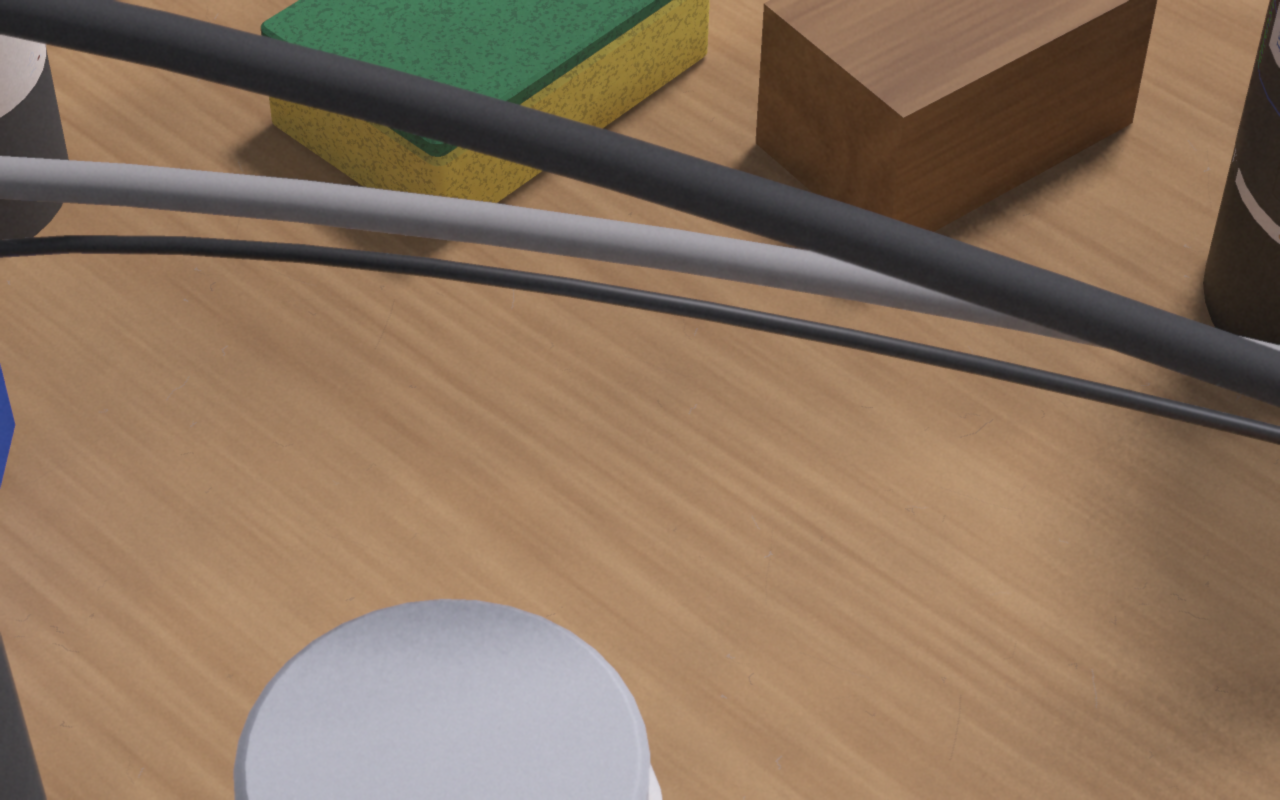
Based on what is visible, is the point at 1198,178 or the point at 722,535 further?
the point at 1198,178

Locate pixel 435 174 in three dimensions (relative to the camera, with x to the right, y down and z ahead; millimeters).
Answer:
(-49, -54, 619)

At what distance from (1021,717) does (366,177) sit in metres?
0.215

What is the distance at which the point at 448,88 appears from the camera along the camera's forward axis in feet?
1.263

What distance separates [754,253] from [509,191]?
0.689ft

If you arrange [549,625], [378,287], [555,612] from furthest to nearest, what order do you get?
[378,287]
[555,612]
[549,625]

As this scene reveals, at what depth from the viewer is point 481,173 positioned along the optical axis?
0.631 metres

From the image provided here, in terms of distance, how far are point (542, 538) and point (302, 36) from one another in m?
0.148

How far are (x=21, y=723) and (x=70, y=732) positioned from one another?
0.744 ft

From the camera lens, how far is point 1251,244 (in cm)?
59.2

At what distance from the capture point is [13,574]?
1.853ft

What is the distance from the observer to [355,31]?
0.638 meters

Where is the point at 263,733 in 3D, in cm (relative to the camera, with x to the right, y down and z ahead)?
(-5.7, 5.1, 39.5)

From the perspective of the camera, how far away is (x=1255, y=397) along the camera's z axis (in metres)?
0.410

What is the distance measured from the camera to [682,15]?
662mm

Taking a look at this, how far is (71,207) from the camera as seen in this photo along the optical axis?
64.3 centimetres

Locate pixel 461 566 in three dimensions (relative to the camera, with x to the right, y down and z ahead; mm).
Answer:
(-39, 36, 568)

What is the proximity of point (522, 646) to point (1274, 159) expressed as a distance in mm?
246

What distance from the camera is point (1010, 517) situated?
579 millimetres

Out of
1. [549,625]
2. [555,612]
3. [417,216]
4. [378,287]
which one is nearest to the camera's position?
[549,625]

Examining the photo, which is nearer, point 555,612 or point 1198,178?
point 555,612

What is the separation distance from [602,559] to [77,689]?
0.378ft
